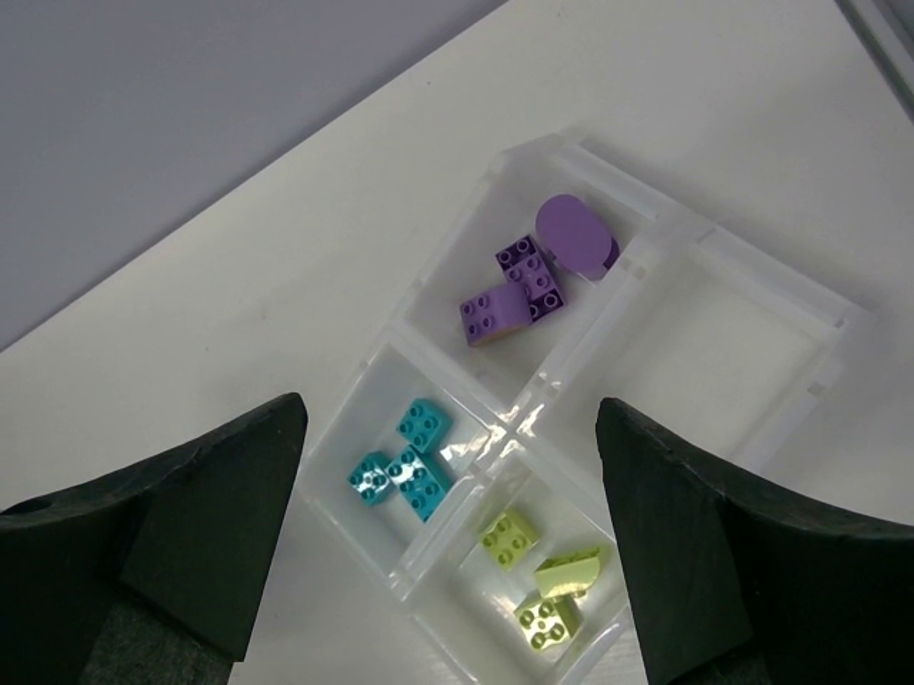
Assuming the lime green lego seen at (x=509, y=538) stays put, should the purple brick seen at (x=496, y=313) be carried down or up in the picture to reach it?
down
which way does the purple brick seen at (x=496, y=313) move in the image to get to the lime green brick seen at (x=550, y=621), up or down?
down
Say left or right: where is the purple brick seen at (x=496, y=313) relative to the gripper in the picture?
right
